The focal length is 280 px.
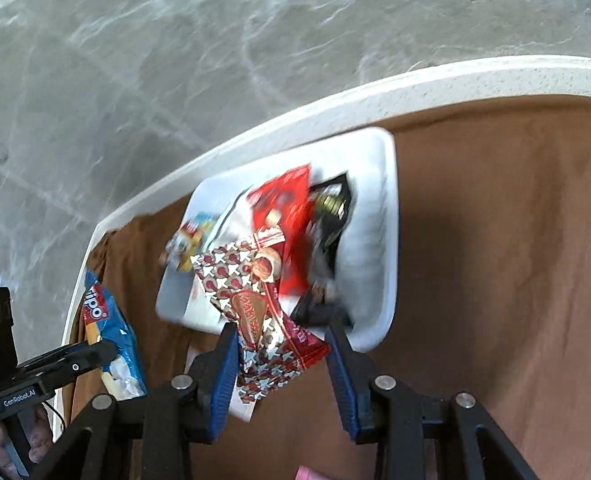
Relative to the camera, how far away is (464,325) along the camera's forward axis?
15.7 centimetres

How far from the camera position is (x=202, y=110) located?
0.276m

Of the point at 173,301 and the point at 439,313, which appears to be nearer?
the point at 439,313

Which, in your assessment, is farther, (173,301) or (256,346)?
(173,301)

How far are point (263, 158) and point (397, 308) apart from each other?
0.726ft

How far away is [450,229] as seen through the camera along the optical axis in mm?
190

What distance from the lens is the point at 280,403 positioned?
0.201 m

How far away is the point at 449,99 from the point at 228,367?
27.9 cm

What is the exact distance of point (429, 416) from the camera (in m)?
0.059

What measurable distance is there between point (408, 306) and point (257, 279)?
126 millimetres

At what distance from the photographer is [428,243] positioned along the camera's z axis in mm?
196

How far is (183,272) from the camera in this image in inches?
12.71

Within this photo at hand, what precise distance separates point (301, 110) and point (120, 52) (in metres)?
0.209

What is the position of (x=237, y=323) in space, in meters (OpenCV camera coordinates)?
(-0.024, 0.034, 0.109)

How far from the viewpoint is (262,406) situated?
0.679ft

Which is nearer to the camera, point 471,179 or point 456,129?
point 471,179

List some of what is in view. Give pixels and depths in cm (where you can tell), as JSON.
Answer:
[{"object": "blue packet", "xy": [113, 334], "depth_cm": 17.7}, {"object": "tray", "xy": [376, 235]}]

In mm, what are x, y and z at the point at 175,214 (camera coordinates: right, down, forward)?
(-194, -44, 414)
